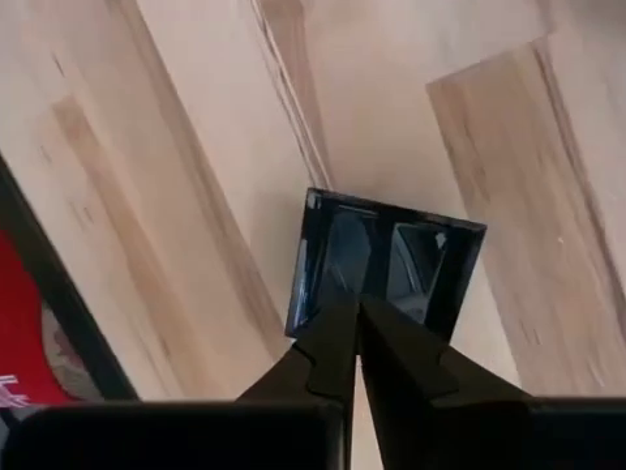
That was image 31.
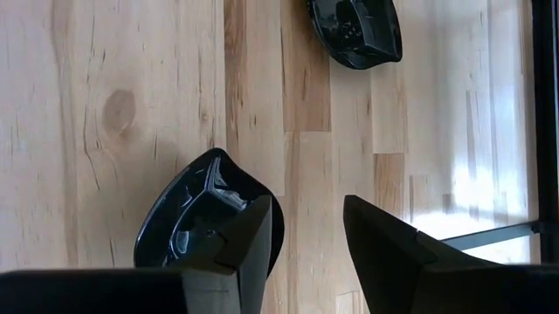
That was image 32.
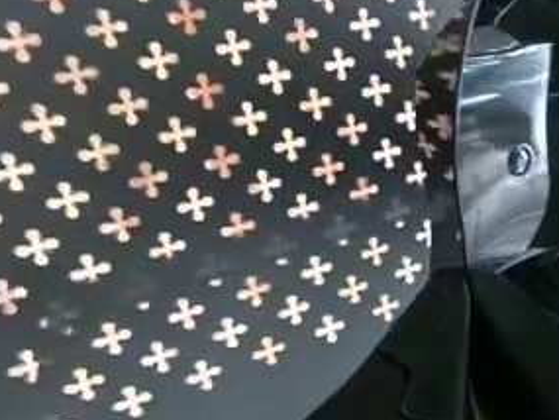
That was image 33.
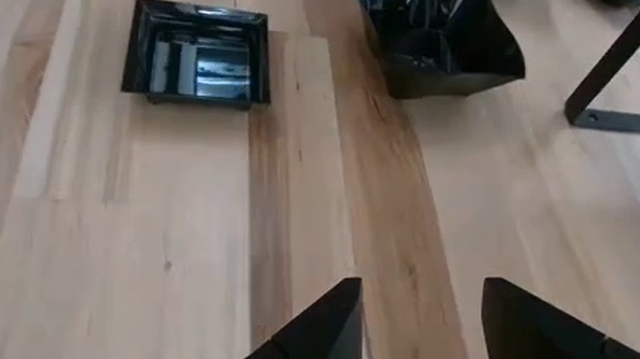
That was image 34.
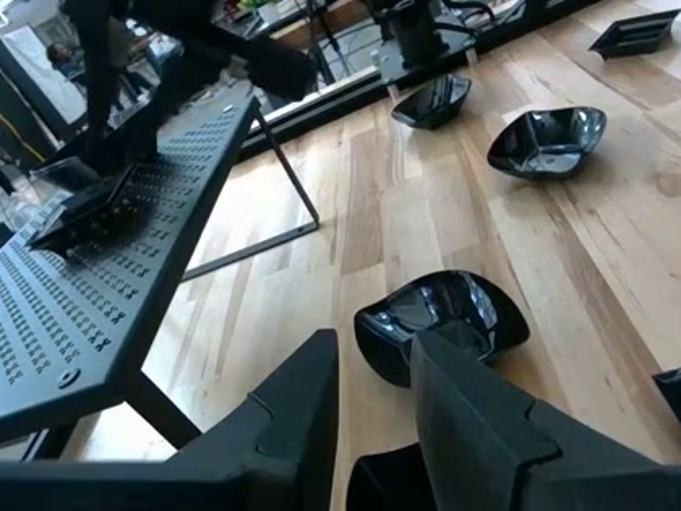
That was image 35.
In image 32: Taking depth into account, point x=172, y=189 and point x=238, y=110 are seventy-three millimetres apart.
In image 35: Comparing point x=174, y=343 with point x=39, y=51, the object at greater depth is point x=39, y=51.
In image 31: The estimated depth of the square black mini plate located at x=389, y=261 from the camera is one hundred fifty-one millimetres.
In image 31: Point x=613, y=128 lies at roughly one hundred thirty-three millimetres from the camera.
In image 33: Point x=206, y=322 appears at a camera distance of one hundred fifty-four millimetres.
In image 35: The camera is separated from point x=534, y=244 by three hundred fifty-eight millimetres.
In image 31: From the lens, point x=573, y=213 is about one hundred forty-four millimetres away.
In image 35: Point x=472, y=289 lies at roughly three hundred millimetres from the camera.
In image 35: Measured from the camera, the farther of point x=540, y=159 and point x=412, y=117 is point x=412, y=117.
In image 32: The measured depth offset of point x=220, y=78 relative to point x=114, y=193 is twenty-eight millimetres.
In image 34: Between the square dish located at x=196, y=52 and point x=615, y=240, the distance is two hundred thirty-seven millimetres.
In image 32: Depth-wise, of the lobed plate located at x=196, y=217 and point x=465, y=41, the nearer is the lobed plate located at x=196, y=217.
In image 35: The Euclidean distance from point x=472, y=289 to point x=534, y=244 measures eighty-five millimetres.
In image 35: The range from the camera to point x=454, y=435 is eighty millimetres.
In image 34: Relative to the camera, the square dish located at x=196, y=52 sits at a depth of two hundred forty-six millimetres.
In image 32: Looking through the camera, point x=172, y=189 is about one hundred sixty-one millimetres away.
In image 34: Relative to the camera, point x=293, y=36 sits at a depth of two hundred seventy-nine millimetres.
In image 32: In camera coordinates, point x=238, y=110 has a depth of two hundred three millimetres.
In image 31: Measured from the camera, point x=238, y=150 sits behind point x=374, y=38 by twenty-five millimetres.
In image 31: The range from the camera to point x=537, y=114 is one hundred thirty-seven millimetres.
